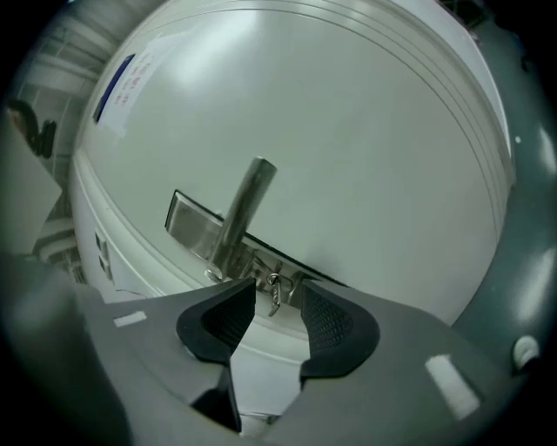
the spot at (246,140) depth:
15.1 centimetres
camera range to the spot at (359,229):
16.1 centimetres
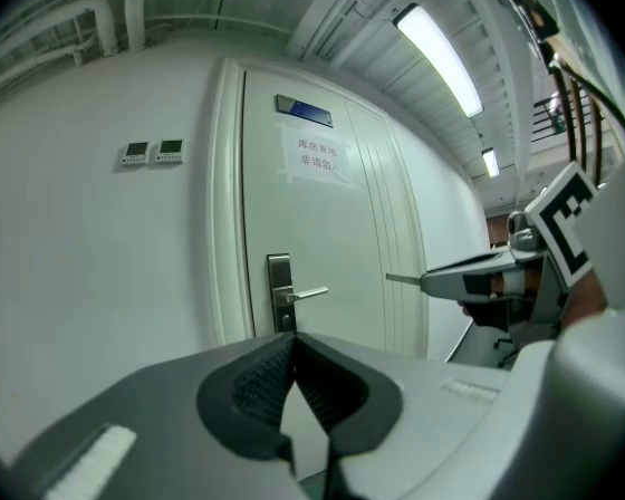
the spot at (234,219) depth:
43.8 centimetres
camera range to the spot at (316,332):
51.9 centimetres
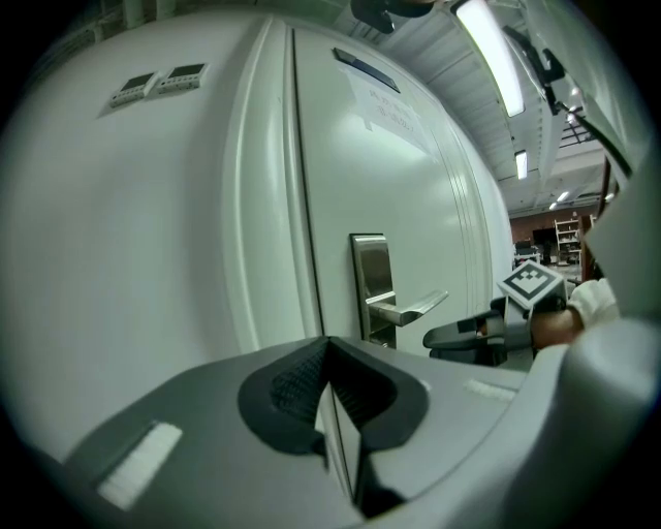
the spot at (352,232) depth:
23.0 centimetres
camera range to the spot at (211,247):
13.9 centimetres
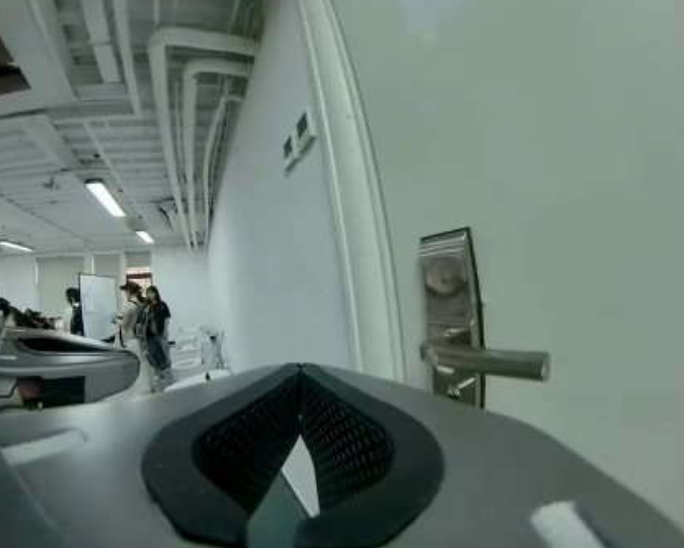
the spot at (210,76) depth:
100.7 centimetres
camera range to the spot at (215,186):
229.3 centimetres
